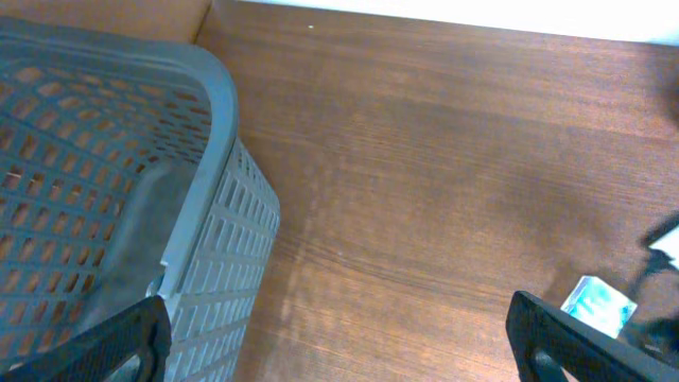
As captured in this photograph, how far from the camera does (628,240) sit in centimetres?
43.1

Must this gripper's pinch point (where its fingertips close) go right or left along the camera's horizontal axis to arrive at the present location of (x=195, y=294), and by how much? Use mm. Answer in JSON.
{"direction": "left", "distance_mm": 110}

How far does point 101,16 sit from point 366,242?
0.47 meters

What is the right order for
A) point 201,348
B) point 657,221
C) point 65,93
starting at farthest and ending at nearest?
point 657,221, point 65,93, point 201,348

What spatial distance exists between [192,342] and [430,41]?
0.53 meters

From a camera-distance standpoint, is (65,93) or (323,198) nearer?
(65,93)

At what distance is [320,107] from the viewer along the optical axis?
54.8 cm

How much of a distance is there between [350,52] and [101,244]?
18.80 inches

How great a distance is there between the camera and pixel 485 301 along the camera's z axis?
43.5 cm

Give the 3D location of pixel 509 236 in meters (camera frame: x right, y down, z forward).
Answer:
(0.224, 0.058, 0.453)

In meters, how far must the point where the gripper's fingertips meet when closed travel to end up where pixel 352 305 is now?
0.38

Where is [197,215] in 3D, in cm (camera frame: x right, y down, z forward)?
(-8.9, 1.5, 21.5)

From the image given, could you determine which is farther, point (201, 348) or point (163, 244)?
point (163, 244)

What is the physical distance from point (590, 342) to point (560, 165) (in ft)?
1.57

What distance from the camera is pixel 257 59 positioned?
59.2cm

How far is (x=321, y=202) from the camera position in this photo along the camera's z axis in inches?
19.83

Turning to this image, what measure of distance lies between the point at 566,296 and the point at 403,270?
20.1cm

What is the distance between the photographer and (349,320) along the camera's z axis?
45.3 cm

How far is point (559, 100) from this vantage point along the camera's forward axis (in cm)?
49.4

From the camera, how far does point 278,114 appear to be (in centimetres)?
55.6

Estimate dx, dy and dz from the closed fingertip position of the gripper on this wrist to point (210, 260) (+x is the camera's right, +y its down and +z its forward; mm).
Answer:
(-103, 21, 180)

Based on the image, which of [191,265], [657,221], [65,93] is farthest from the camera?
[657,221]

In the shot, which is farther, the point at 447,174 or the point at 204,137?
the point at 447,174

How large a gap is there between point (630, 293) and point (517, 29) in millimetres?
405

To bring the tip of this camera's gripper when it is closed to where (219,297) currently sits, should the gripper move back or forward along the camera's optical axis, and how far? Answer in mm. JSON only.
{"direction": "forward", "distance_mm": 222}

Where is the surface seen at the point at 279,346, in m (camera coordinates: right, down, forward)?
(-0.081, 0.206, 0.457)

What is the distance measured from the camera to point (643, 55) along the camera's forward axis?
49.4 centimetres
